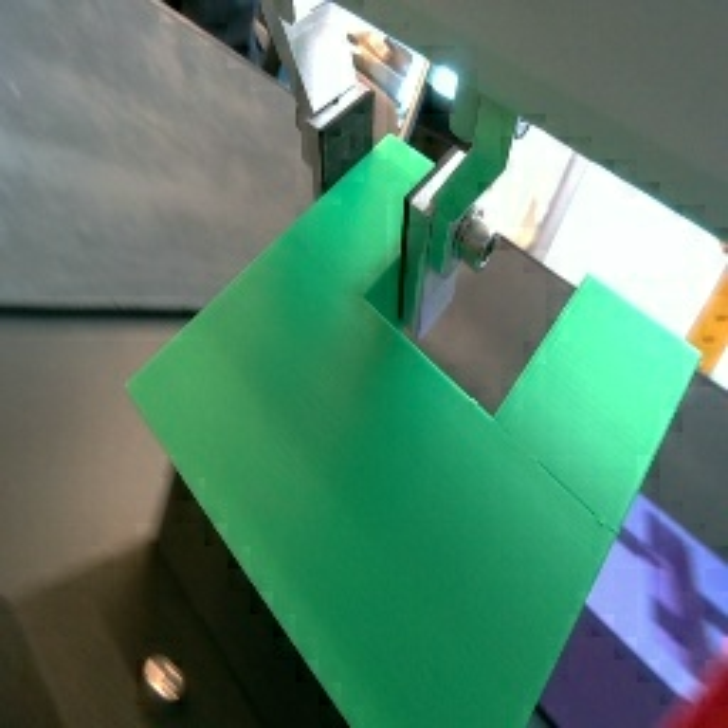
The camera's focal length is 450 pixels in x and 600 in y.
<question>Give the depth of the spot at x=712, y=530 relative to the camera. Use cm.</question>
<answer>42.9 centimeters.</answer>
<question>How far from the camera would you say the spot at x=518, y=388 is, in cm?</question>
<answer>10.3 centimeters.</answer>
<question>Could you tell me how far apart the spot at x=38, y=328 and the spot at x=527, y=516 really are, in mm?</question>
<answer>273 millimeters.</answer>
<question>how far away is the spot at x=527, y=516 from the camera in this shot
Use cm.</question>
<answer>9.0 centimeters.</answer>
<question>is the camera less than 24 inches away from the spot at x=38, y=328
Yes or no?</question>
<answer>Yes.</answer>
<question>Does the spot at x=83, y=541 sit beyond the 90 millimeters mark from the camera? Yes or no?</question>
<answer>Yes.</answer>
